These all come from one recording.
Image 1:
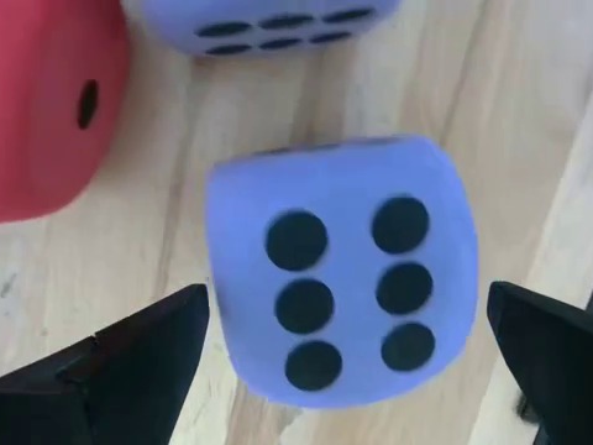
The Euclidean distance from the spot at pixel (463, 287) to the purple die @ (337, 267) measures 1.4 inches.
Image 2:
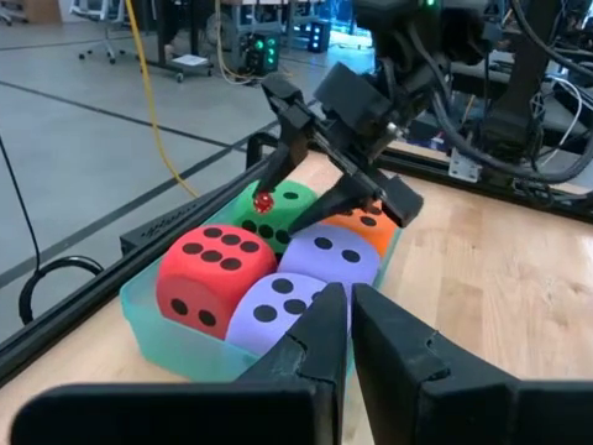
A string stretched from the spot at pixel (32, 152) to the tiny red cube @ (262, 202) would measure 103.1 inches.
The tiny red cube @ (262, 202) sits 16.0 inches from the camera.
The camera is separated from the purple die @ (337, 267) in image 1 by 3.9 inches.
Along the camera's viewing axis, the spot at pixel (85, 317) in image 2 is 14.4 inches out.
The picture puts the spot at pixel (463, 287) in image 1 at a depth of 4.2 inches.
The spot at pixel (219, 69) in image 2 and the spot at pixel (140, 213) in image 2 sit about 120.3 inches from each other.
